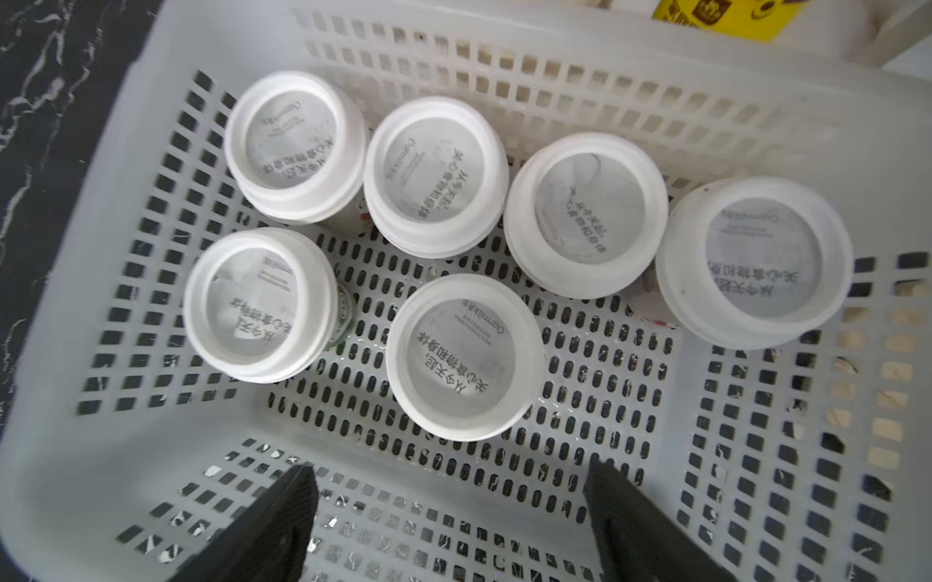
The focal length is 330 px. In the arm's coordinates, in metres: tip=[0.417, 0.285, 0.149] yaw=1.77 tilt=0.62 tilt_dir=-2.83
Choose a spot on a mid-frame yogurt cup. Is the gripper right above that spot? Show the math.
Mid-frame yogurt cup: pixel (467, 358)
Where the gripper would land: (461, 438)
Gap right in the image ≈ 0.002 m
Gap up in the image ≈ 0.032 m
Image right, in the arm's axes = (cos(yaw), sin(yaw)) = (cos(1.77), sin(1.77)) = (-0.198, 0.980)
Image up, in the arm's axes = (-sin(yaw), cos(yaw)) = (-0.980, -0.198)
Move = gap right · image right + gap up · image up = 0.002 · (-0.198, 0.980) + 0.032 · (-0.980, -0.198) = (-0.032, -0.004) m
Goal = tip + move = (0.417, 0.285) + (-0.032, -0.004) = (0.385, 0.281) m
Length of the move = √((-0.032)² + (-0.004)²) = 0.032 m
Lined up (within 0.02 m)? 0.032 ≥ 0.02, so no
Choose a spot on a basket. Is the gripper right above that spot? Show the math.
Basket: pixel (91, 453)
Where the gripper would land: (461, 438)
Gap right in the image ≈ -0.173 m
Gap up in the image ≈ -0.011 m
Image right, in the arm's axes = (cos(yaw), sin(yaw)) = (cos(1.77), sin(1.77)) = (-0.198, 0.980)
Image up, in the arm's axes = (-sin(yaw), cos(yaw)) = (-0.980, -0.198)
Move = gap right · image right + gap up · image up = -0.173 · (-0.198, 0.980) + (-0.011) · (-0.980, -0.198) = (0.045, -0.167) m
Goal = tip + move = (0.417, 0.285) + (0.045, -0.167) = (0.462, 0.118) m
Length of the move = √(0.045² + (-0.167)²) = 0.173 m
Lined up (within 0.02 m)? 0.173 ≥ 0.02, so no
